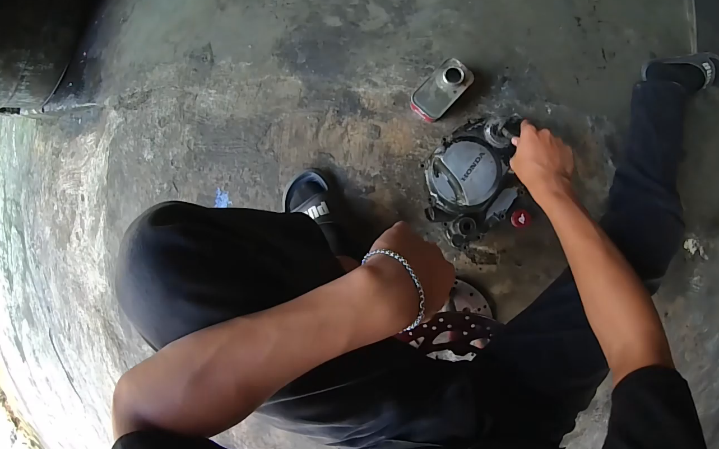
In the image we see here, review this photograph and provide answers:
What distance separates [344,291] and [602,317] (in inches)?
10.61

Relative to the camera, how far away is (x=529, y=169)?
0.419 meters

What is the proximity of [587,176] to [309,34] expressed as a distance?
2.156ft

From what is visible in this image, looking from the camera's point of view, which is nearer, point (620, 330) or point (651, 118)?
point (620, 330)

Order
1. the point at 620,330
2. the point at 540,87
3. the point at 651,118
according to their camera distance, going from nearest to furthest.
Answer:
the point at 620,330 < the point at 651,118 < the point at 540,87

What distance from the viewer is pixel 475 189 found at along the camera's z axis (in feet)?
1.859

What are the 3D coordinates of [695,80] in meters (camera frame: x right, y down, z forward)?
(0.715, -0.353, 0.439)

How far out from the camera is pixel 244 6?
0.628 metres

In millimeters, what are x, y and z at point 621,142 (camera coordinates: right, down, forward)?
(568, -198, 589)

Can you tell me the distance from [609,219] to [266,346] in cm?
52.9

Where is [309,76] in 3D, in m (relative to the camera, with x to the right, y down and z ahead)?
(-0.111, -0.295, 0.648)

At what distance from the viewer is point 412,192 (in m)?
0.656

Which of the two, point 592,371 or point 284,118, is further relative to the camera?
point 284,118

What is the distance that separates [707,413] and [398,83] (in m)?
1.551

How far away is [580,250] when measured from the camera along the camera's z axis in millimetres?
325

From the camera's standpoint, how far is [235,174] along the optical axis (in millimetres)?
691

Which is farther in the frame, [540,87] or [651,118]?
[540,87]

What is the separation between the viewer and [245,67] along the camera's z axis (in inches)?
25.73

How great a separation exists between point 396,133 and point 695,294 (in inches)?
36.20

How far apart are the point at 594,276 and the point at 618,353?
0.090 meters

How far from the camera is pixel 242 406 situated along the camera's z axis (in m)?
0.217

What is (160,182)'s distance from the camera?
0.706 meters

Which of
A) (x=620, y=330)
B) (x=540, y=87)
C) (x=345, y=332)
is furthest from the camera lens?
(x=540, y=87)
